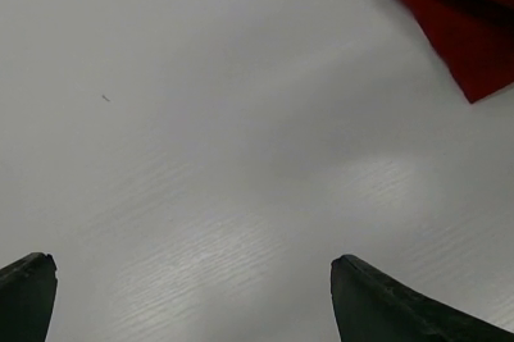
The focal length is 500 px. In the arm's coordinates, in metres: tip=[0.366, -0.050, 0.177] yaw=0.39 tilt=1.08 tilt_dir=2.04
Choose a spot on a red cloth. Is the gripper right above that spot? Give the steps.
Red cloth: pixel (503, 12)
Where the gripper would land: (238, 283)
Error right in the picture ~ 0.164 m
Error up in the picture ~ 0.159 m
Picture right, in the arm's axes = (cos(yaw), sin(yaw)) = (cos(0.39), sin(0.39)) = (0.925, 0.380)
Picture up, in the arm's axes = (-sin(yaw), cos(yaw)) = (-0.380, 0.925)
Move = error right * picture right + error up * picture up = 0.164 * (0.925, 0.380) + 0.159 * (-0.380, 0.925) = (0.091, 0.209) m
Target = tip + move = (0.366, -0.050) + (0.091, 0.209) = (0.457, 0.159) m
Distance to move = sqrt(0.091**2 + 0.209**2) = 0.228 m
Lined up (within 0.02 m)? 0.228 >= 0.02, so no
